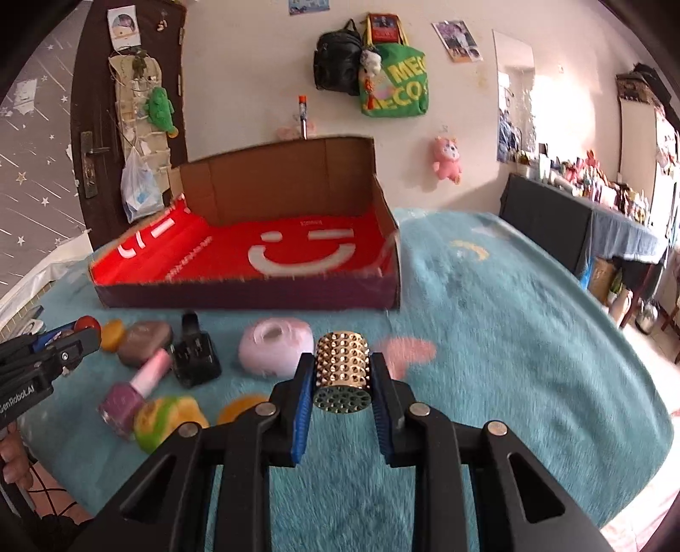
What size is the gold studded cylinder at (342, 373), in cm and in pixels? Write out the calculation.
Physical span ≈ 3.8 cm
Edges: (342, 331), (342, 413)
Span in pixels = 413 - 331 = 82 px
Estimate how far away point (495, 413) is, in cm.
12.7
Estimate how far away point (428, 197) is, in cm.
128.7
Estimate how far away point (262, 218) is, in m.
0.435
